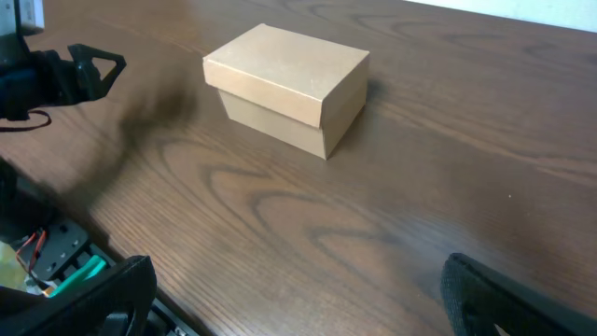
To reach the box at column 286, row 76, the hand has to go left.
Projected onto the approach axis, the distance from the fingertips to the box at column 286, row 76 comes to 33 centimeters.
